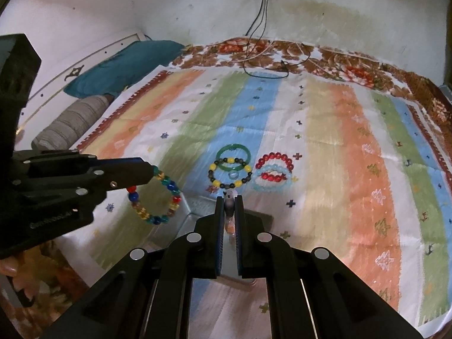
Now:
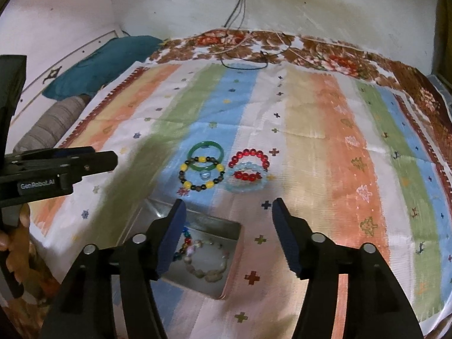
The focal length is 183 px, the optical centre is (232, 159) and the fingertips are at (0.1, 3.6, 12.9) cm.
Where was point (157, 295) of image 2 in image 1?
[193, 291]
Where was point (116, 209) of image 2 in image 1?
[143, 204]
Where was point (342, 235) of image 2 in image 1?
[358, 234]
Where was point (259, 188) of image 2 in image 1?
[284, 188]
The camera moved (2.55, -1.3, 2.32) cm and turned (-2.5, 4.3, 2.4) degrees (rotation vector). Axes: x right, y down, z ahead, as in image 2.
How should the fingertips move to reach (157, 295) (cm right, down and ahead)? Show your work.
Same point in image 1: (193, 291)
Lens distortion: too large to triangulate
Estimated depth ~ 18.1 cm
Right of the camera ~ -10.1 cm
Down from the camera ~ 18.6 cm
From the fingertips = (right, down, depth) - fingertips = (-10.1, 18.6, 18.1) - (0.1, 3.6, 12.9) = (-10.2, 15.0, 5.2) cm
Would the fingertips close on that exact spot? no
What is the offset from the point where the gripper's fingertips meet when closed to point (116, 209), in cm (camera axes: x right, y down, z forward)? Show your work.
Same point in image 1: (143, 204)
Lens distortion: too large to triangulate
Estimated depth ~ 27.5 cm
Right of the camera ~ -21.1 cm
Down from the camera ~ 9.2 cm
From the fingertips = (right, down, depth) - fingertips = (-21.1, 9.2, 27.5) - (0.1, 3.6, 12.9) = (-21.2, 5.6, 14.6) cm
Would the fingertips close on that exact spot? no
